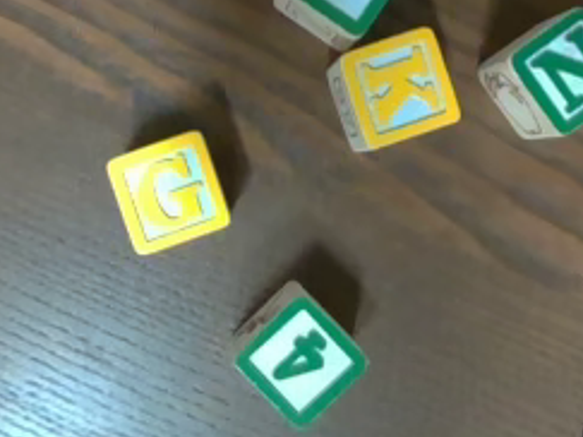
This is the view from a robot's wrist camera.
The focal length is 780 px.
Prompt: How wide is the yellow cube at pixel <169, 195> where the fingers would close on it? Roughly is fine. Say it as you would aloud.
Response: Three centimetres

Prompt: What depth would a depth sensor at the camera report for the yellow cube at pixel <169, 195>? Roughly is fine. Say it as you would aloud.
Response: Twenty-three centimetres

